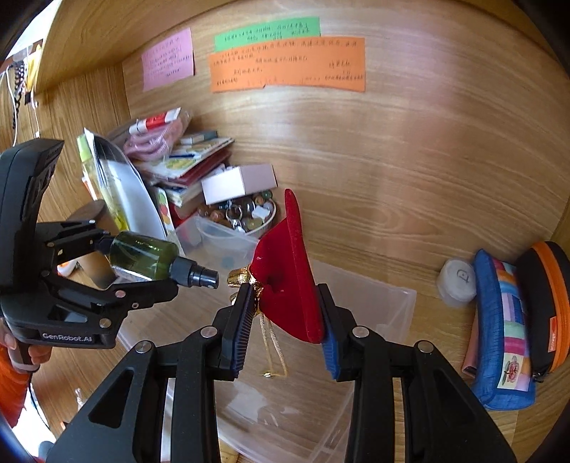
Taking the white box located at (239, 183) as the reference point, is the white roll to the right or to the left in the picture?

Right

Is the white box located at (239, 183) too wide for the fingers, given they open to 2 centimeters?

Yep

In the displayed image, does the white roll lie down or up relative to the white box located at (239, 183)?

Down

